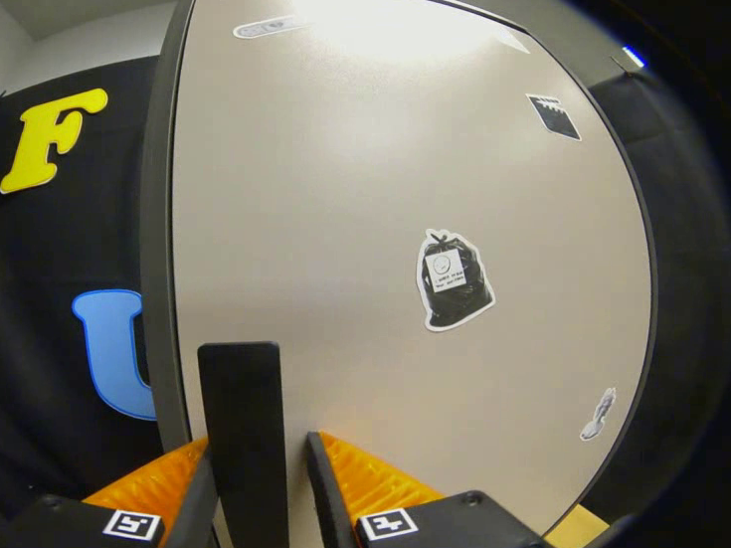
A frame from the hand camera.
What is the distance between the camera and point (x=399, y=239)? Point (x=399, y=239) is at a depth of 0.152 m.
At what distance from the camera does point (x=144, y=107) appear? The z-distance from the camera to point (x=144, y=107) is 0.505 m.
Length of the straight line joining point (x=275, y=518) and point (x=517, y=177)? The estimated distance from point (x=517, y=177) to point (x=275, y=518) is 0.231 m.
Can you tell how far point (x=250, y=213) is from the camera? Point (x=250, y=213) has a depth from the camera of 0.137 m.
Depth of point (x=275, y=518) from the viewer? Relative to the camera, point (x=275, y=518) sits at a depth of 0.097 m.
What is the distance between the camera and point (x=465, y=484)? From the viewpoint of this photo, point (x=465, y=484) is 0.153 m away.
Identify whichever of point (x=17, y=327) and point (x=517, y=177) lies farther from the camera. Checking point (x=17, y=327) against point (x=517, y=177), the farther from the camera turns out to be point (x=17, y=327).
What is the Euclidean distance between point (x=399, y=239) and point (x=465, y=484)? Between point (x=399, y=239) and point (x=465, y=484), the distance is 0.169 m.
